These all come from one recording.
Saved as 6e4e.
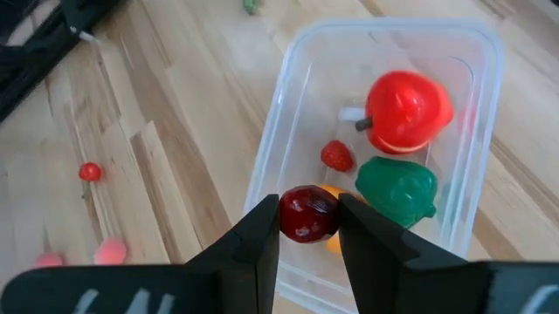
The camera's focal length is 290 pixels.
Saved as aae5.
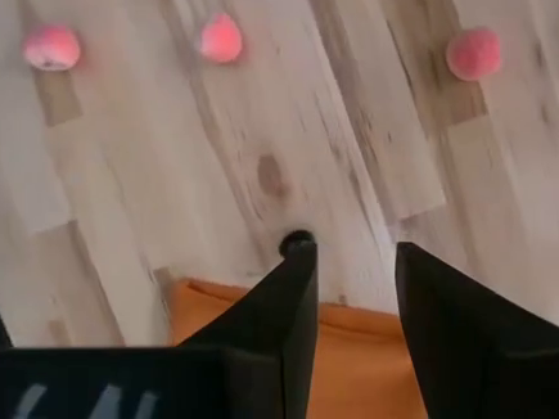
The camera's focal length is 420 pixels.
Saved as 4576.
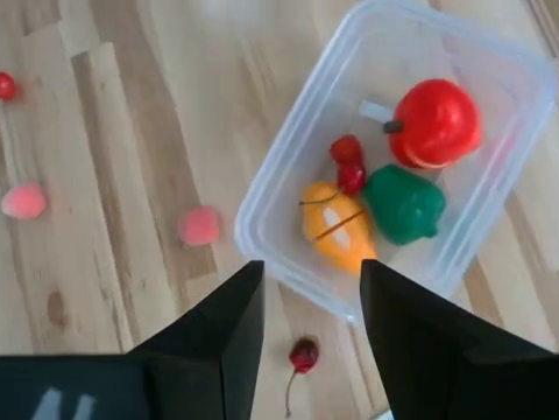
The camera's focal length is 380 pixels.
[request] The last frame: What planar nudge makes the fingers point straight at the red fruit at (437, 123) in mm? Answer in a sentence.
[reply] Centering the claw on the red fruit at (437, 123) means moving it 85 mm to the right and 24 mm up.
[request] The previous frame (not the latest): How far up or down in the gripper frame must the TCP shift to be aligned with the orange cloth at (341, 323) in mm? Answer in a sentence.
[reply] For the arm to point straight at the orange cloth at (341, 323), its up/down shift in the gripper's own frame is 141 mm down.
